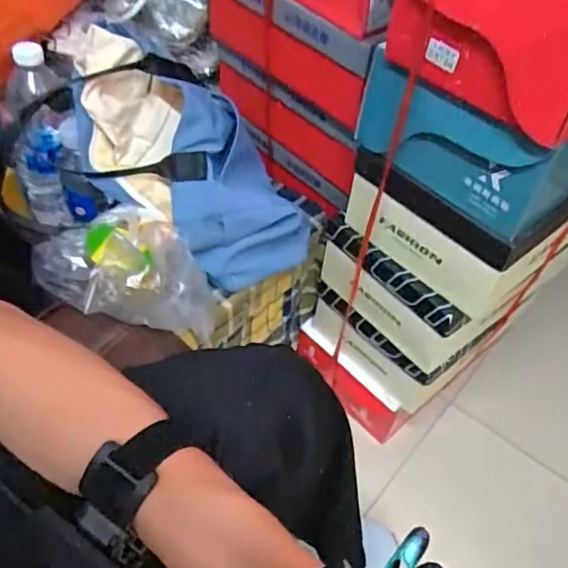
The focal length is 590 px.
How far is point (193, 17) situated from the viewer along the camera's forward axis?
917 mm

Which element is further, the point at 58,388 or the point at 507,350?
the point at 507,350

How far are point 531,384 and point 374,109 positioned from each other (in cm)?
85.2

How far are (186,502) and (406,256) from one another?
1.616 feet

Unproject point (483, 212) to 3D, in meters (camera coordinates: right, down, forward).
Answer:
(0.196, -0.068, 0.608)

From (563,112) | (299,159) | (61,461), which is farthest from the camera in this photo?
(299,159)

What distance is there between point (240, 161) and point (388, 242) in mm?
203

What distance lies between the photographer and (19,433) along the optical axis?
0.324 meters

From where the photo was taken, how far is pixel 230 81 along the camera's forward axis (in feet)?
2.909

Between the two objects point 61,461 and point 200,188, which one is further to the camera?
point 200,188

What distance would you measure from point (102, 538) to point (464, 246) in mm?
480

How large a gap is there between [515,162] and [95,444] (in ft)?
1.417

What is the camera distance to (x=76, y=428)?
0.308 metres

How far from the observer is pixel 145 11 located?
0.900m

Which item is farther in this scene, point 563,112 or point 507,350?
point 507,350

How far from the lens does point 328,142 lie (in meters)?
0.807

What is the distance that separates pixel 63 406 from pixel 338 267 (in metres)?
0.550

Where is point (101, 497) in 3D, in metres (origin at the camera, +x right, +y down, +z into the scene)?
(-0.096, 0.112, 0.298)

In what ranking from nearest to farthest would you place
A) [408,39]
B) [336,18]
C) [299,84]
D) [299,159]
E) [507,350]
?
[408,39] → [336,18] → [299,84] → [299,159] → [507,350]

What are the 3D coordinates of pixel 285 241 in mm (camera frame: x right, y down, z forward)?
(-1, -48, 708)

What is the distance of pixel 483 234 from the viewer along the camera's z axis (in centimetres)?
62.3

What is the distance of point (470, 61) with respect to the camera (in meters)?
0.522

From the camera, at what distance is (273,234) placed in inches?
27.29
